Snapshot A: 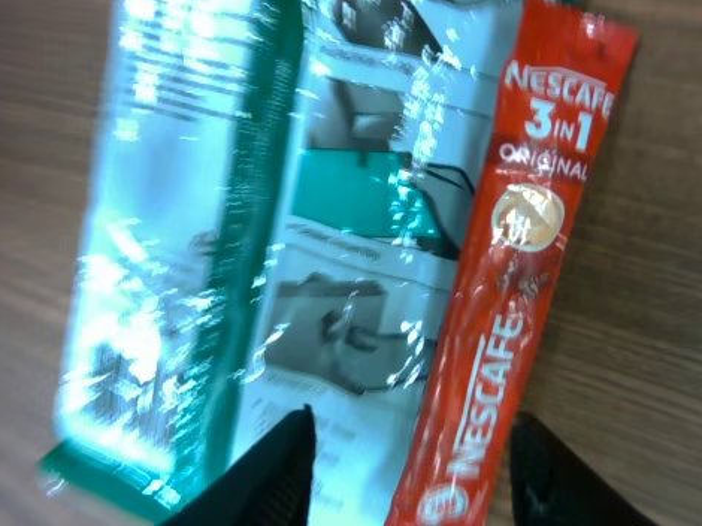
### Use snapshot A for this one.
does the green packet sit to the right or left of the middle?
Left

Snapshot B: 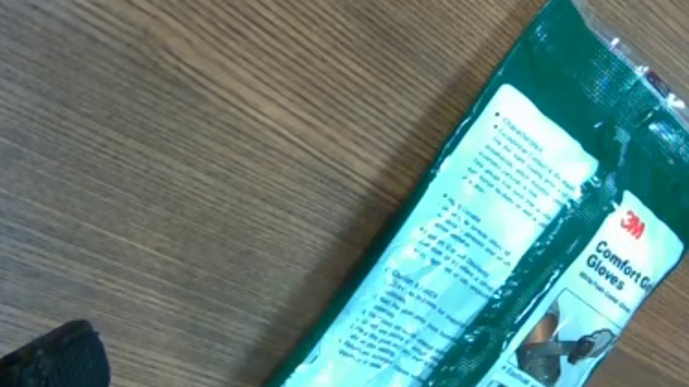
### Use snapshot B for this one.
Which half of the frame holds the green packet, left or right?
Right

